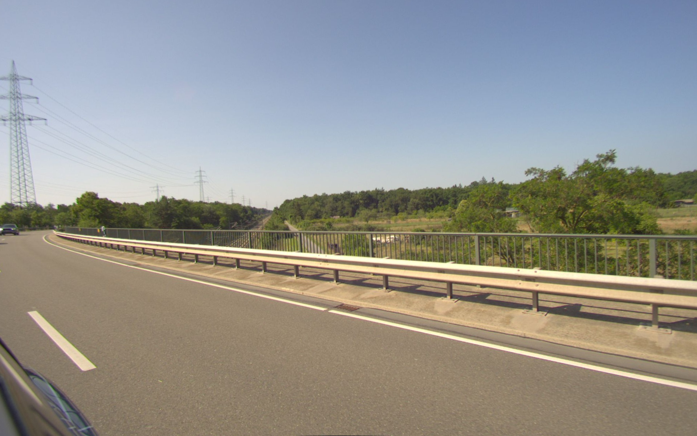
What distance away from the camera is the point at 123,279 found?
9.69 meters

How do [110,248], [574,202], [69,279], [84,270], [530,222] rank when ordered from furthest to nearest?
[110,248]
[530,222]
[84,270]
[574,202]
[69,279]

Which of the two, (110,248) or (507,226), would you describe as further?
(110,248)

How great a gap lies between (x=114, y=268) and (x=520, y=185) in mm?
14293

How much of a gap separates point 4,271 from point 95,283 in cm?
580

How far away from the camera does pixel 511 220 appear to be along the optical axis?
586 inches

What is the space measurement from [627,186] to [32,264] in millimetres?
21184

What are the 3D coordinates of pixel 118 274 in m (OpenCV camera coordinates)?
(-6.79, 1.69, 10.95)

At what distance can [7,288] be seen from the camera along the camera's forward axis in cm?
875

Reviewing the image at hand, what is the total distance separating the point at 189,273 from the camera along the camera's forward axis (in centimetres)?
1068

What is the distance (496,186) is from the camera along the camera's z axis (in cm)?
1492

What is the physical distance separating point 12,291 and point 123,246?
10092mm

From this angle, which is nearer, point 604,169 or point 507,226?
point 604,169

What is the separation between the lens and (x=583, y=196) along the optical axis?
10.7 m

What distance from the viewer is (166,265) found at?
12418 mm

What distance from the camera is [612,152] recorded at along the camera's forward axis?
39.2 feet

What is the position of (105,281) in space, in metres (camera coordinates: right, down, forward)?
(-6.26, 1.65, 9.55)

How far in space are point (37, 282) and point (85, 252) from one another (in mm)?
12076

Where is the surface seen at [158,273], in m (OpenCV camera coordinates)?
(-5.65, 1.68, 11.10)

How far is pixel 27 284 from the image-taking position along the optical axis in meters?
9.30

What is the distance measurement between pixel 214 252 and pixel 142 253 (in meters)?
7.31

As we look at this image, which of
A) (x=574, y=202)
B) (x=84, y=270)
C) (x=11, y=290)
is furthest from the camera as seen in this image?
(x=84, y=270)

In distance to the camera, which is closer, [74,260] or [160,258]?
[160,258]
